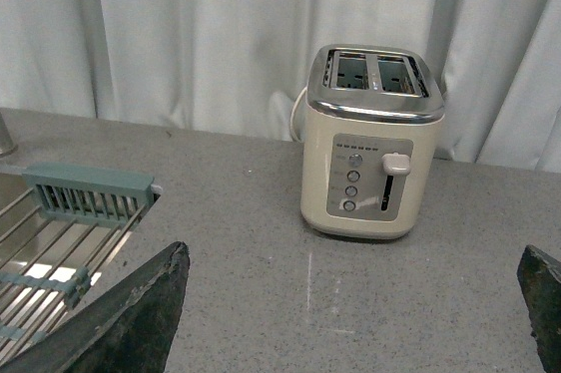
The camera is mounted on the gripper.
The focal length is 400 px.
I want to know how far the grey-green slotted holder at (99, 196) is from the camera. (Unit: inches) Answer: 23.3
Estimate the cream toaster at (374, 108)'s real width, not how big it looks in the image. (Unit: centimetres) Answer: 13.8
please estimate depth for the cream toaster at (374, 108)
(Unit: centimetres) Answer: 40.2
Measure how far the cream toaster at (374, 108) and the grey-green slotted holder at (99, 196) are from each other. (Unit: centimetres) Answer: 43.6
